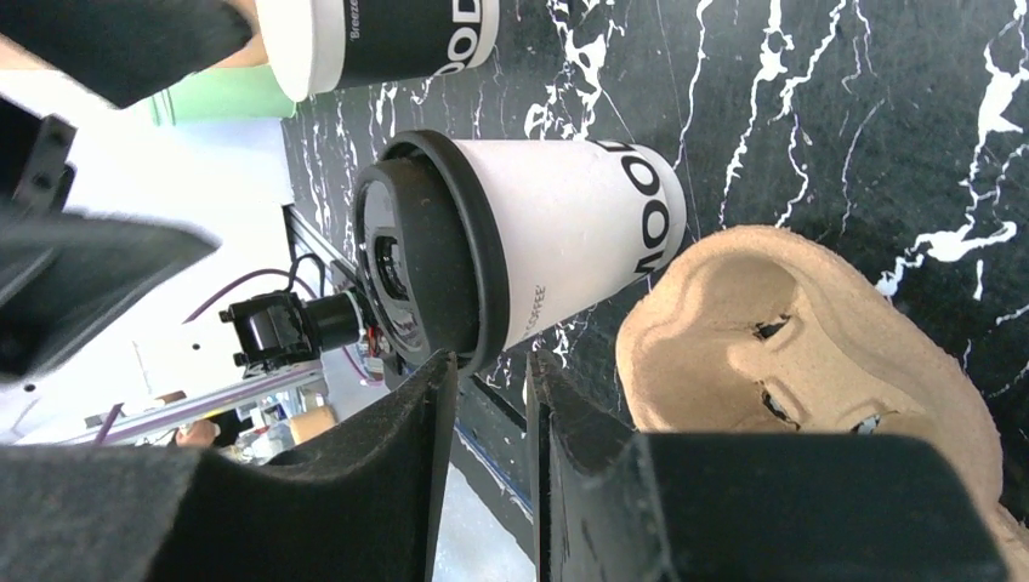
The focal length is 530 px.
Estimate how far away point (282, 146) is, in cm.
77.7
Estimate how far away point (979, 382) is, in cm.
15.5
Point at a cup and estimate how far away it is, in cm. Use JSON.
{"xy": [341, 43], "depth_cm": 24.1}
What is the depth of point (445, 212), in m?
0.157
